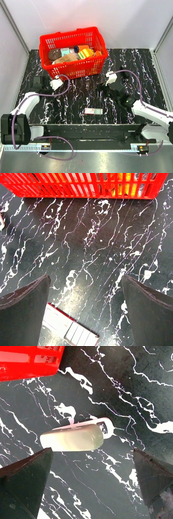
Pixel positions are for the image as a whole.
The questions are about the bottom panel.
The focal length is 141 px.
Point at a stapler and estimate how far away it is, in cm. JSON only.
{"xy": [74, 438], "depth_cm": 16.7}
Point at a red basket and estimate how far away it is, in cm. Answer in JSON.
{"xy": [17, 360], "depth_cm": 12.6}
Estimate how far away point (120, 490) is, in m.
0.224
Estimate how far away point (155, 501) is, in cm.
9.7
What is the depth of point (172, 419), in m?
0.165
